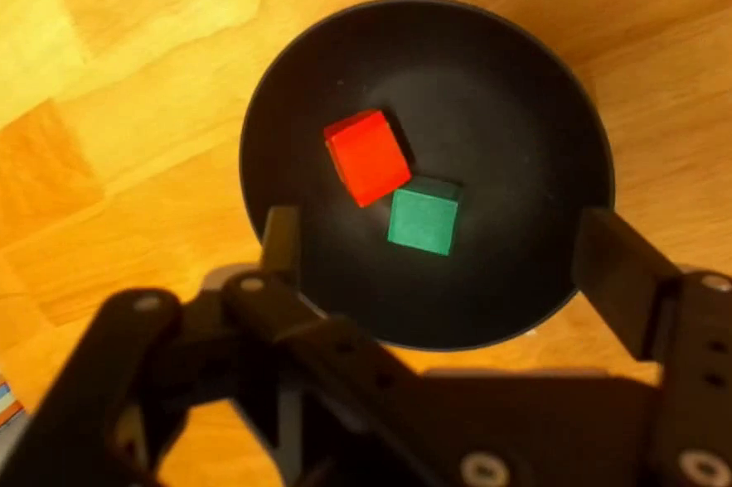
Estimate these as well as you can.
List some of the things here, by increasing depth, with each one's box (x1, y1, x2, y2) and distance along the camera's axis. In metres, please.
1. red cube: [324, 110, 411, 207]; 0.320 m
2. green cube: [387, 177, 459, 256]; 0.328 m

